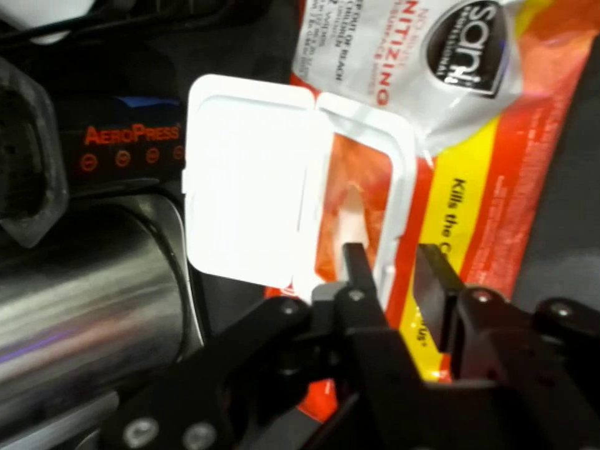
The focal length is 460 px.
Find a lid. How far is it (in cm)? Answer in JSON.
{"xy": [260, 127], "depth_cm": 21.6}
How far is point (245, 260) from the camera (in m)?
0.244
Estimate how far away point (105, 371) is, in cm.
31.2
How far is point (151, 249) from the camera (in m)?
0.352
